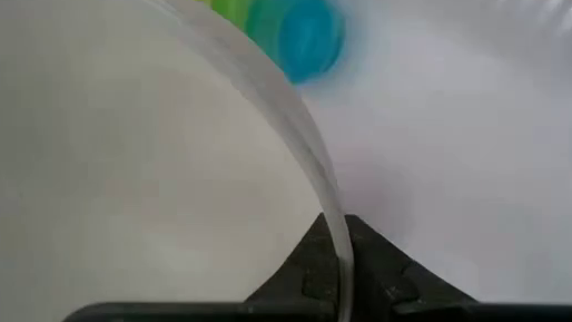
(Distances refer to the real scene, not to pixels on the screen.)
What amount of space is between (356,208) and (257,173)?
1.120 feet

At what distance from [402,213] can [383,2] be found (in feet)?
0.780

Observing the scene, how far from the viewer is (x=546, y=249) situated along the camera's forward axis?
13.19 inches

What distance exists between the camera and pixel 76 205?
0.152 metres

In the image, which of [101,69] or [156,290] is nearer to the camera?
[101,69]

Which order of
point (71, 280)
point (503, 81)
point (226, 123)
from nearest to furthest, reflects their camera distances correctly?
point (226, 123)
point (71, 280)
point (503, 81)

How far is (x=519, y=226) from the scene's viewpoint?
1.137 ft

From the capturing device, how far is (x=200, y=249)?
5.88 inches

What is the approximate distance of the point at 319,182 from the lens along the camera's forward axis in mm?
78

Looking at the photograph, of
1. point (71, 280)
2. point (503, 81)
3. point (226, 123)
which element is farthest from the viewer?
point (503, 81)

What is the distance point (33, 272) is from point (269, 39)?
1.238ft

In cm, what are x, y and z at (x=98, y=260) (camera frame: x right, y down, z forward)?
(-7.8, 4.1, 15.3)

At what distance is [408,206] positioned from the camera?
1.345 ft

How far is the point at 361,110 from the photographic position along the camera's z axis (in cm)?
42.7

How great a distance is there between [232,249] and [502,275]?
0.341m

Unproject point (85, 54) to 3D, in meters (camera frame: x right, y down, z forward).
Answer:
(-0.064, -0.034, 0.119)

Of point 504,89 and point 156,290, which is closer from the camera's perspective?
point 156,290

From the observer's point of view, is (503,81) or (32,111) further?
(503,81)

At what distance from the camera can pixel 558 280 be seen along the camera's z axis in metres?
0.333

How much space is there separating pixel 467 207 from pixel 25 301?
0.373 meters

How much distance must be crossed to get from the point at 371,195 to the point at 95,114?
352 mm

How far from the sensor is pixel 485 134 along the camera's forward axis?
353 millimetres

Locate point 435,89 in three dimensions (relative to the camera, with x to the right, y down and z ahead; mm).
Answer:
(159, -75, 375)
